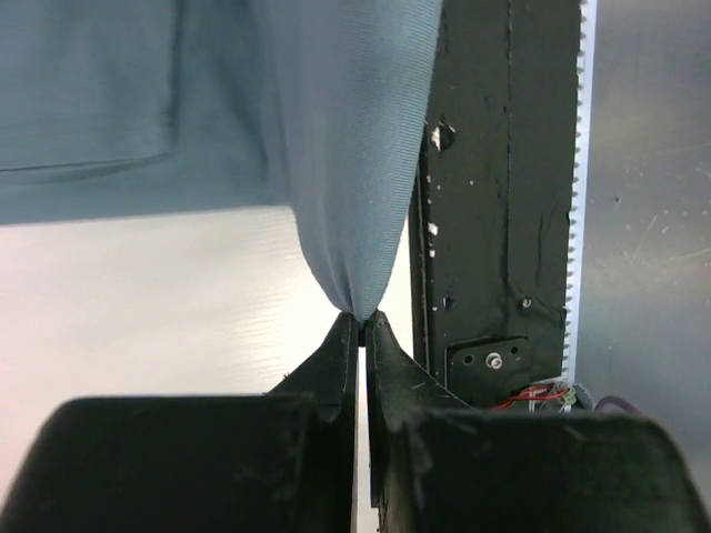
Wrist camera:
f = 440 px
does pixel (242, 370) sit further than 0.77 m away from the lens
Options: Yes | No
No
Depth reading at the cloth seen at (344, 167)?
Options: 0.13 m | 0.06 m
0.13 m
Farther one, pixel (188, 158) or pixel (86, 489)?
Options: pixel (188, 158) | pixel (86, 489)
pixel (188, 158)
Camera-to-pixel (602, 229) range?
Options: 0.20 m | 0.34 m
0.34 m
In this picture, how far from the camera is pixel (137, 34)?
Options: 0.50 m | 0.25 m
0.25 m
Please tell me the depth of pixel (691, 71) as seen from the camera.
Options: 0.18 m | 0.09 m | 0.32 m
0.32 m
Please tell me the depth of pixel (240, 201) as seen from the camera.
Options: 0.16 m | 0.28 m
0.28 m
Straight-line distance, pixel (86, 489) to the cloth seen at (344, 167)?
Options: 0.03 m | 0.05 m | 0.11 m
0.11 m
